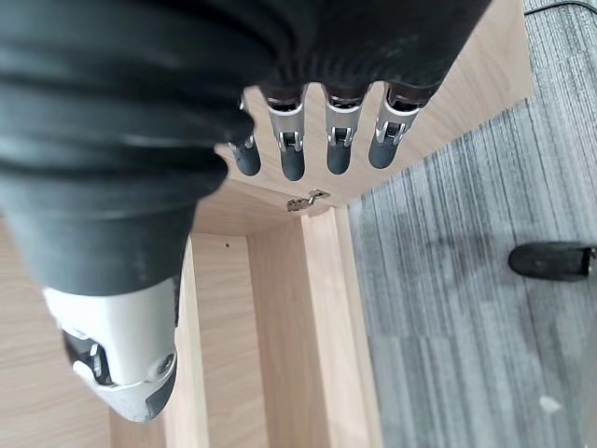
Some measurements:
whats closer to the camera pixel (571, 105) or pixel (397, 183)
Pixel (571, 105).
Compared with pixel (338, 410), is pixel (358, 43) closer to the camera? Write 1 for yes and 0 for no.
1
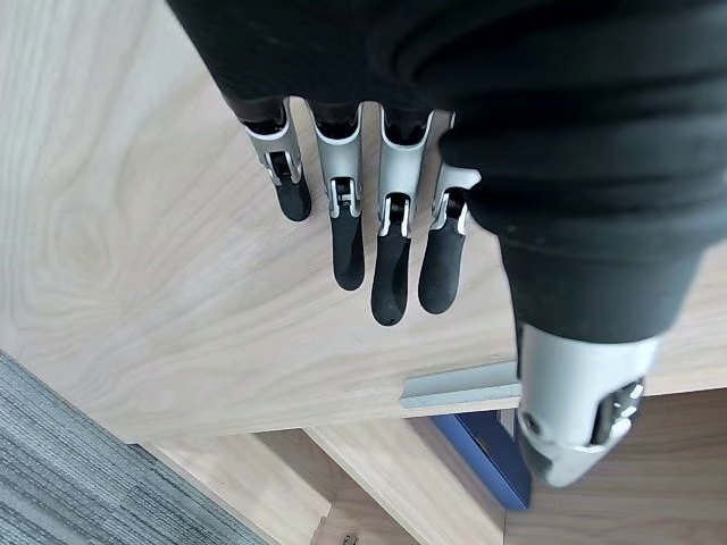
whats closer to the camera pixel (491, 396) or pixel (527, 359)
Pixel (527, 359).
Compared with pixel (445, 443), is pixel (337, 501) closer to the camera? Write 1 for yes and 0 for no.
0
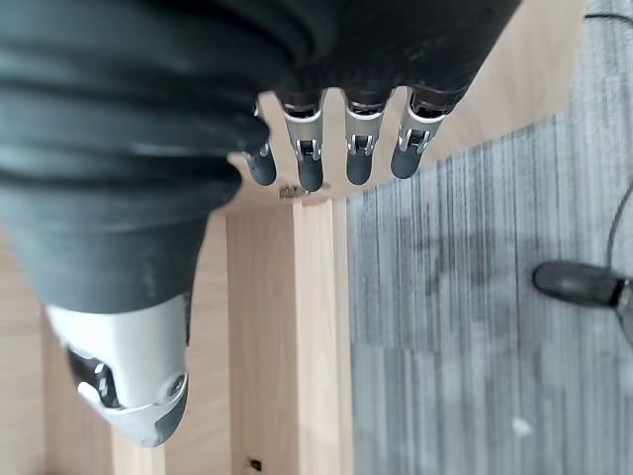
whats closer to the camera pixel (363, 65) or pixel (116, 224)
Pixel (116, 224).
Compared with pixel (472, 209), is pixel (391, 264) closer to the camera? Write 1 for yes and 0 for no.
0
